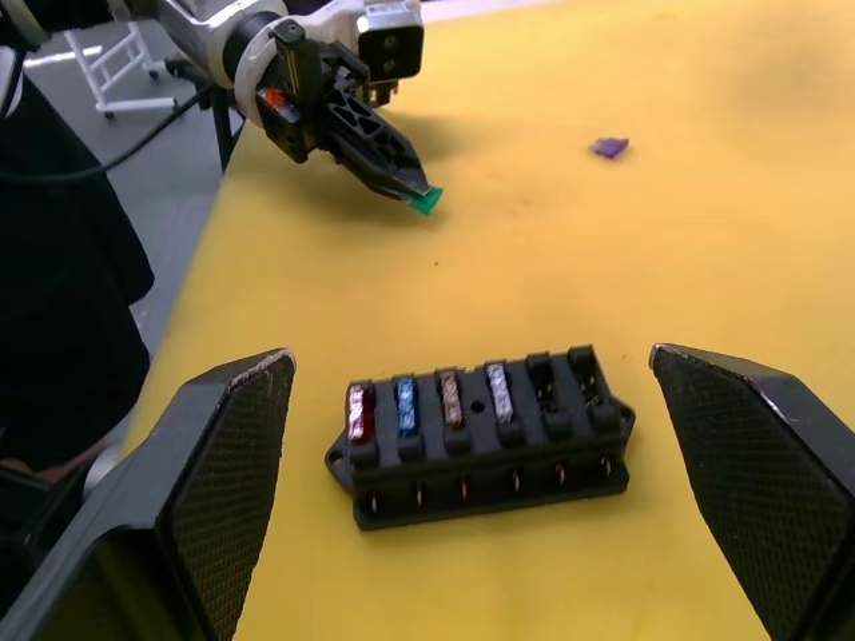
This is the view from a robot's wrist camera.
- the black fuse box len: 0.111 m
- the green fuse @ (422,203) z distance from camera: 0.276 m
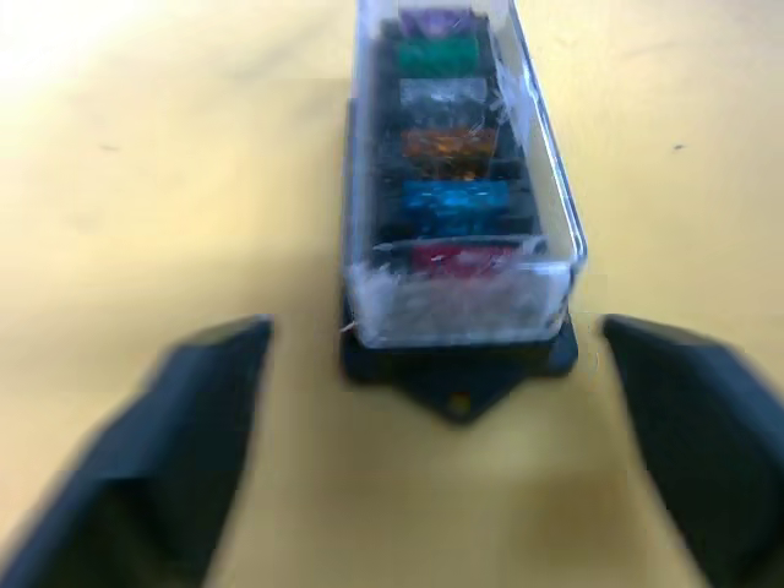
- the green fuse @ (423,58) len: 0.020 m
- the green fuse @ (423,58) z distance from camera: 0.119 m
